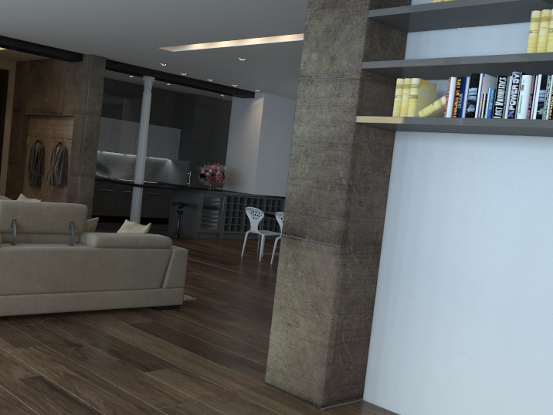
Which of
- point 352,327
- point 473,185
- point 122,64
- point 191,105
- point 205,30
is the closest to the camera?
point 473,185

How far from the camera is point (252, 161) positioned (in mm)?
14055

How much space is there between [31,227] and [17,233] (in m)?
0.12

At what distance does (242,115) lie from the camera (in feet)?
47.1

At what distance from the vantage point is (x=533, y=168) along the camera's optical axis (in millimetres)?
3677

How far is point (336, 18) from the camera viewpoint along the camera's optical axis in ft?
13.8

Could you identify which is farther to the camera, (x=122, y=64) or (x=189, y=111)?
(x=189, y=111)

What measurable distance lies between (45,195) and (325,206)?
9372 millimetres

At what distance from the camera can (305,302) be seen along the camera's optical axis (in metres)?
4.27

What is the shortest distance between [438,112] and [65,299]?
3.51 m

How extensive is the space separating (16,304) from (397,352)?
304cm

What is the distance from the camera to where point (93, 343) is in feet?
16.5

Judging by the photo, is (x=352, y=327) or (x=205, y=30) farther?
(x=205, y=30)

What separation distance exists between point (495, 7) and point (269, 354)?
8.18ft

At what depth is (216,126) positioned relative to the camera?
16.0 metres

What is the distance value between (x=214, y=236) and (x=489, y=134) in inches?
395

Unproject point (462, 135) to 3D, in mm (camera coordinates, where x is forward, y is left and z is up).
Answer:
(3995, -1081, 417)

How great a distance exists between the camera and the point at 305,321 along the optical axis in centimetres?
426

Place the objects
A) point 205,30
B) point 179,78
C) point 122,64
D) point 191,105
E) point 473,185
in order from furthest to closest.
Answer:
point 191,105, point 179,78, point 122,64, point 205,30, point 473,185

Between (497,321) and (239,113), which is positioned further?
(239,113)

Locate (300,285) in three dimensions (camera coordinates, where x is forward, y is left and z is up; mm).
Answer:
(4305, -153, -492)

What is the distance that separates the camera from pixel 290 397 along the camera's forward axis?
431 centimetres

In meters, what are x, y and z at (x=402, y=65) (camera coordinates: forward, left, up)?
(3.83, -0.70, 0.79)
